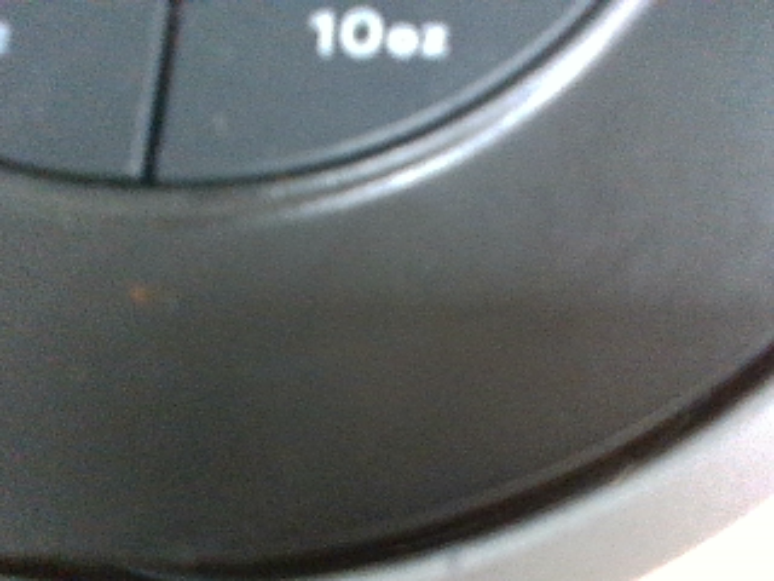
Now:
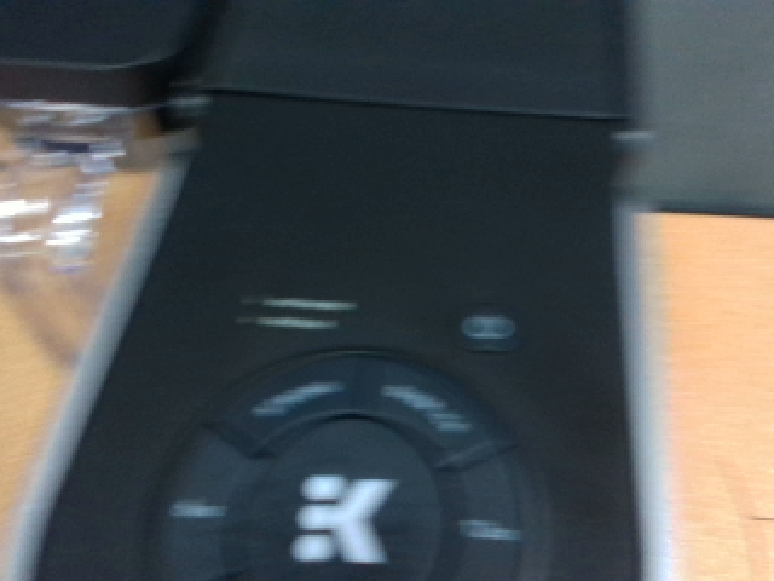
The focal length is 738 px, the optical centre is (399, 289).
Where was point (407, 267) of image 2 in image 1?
out of view
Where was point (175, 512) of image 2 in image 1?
out of view
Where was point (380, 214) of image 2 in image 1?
out of view
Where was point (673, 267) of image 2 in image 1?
out of view
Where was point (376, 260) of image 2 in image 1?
out of view
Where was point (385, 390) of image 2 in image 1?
out of view
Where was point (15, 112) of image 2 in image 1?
out of view
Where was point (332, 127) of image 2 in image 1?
out of view
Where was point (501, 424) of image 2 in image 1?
out of view
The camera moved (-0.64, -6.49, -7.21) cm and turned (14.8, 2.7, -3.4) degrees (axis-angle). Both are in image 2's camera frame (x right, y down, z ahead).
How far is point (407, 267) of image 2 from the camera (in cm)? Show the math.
Same point in image 1: out of view, so can't triangulate
Estimated depth ≈ 16.6 cm
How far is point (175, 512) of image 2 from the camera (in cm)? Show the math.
Same point in image 1: out of view, so can't triangulate
Estimated depth ≈ 13.4 cm
